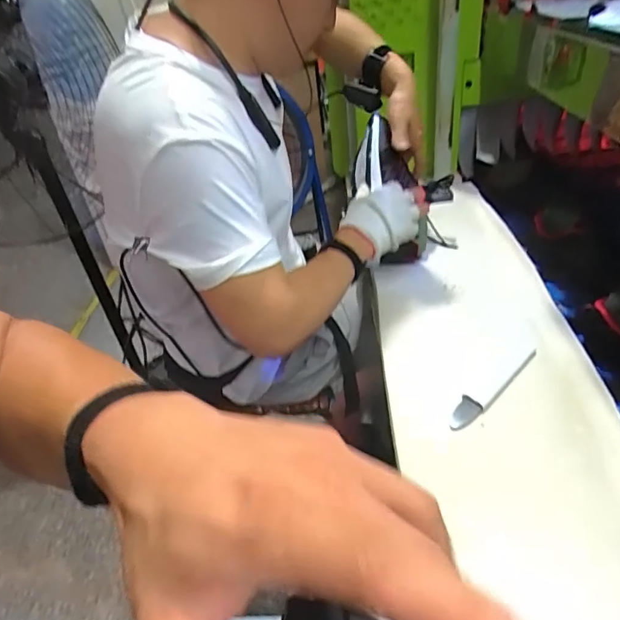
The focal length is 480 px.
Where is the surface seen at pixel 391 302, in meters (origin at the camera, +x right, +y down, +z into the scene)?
(0.124, -0.012, 0.735)

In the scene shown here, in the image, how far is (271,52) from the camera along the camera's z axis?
66.3 centimetres

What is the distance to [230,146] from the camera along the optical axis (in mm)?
514

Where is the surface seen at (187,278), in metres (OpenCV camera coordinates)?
(-0.139, -0.036, 0.553)

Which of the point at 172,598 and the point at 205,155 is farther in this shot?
the point at 205,155

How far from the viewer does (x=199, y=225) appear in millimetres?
519

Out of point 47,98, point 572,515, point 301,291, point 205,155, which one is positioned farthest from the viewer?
point 47,98

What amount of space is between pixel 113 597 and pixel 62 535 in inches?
10.73

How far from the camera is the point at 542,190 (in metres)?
1.048

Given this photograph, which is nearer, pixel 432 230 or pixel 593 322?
pixel 593 322

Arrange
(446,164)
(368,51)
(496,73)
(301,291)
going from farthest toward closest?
(446,164)
(496,73)
(368,51)
(301,291)

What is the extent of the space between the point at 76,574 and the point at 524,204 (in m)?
1.357

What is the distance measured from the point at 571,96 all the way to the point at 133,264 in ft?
2.809

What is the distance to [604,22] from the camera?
65.1cm

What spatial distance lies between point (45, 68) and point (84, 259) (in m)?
1.070

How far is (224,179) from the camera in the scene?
51.6cm

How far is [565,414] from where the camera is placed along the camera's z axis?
0.519 metres

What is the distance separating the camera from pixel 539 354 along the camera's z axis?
1.925 feet

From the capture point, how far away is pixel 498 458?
488 mm

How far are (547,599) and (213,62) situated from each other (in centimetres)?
63.1

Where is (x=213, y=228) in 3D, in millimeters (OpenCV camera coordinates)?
(-103, -88, 522)

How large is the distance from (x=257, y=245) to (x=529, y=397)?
347mm

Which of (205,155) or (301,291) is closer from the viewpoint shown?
(205,155)
